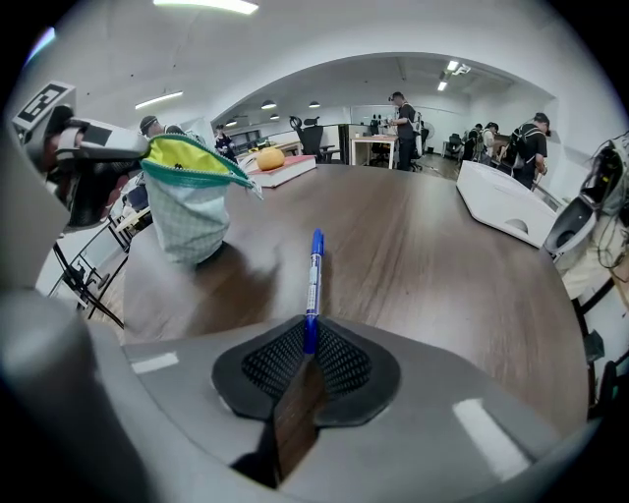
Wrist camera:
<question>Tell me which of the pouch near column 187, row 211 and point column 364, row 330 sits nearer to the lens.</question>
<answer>Weighing the pouch near column 187, row 211 against point column 364, row 330 for camera distance, the nearer is point column 364, row 330.</answer>
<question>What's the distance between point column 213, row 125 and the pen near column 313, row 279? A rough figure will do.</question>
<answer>The straight-line distance between point column 213, row 125 and the pen near column 313, row 279 is 6244 mm.</answer>
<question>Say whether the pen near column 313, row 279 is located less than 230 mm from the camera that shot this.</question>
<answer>yes</answer>
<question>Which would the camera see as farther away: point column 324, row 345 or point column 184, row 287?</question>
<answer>Ranking point column 324, row 345 and point column 184, row 287 by depth, the farther comes out as point column 184, row 287.</answer>
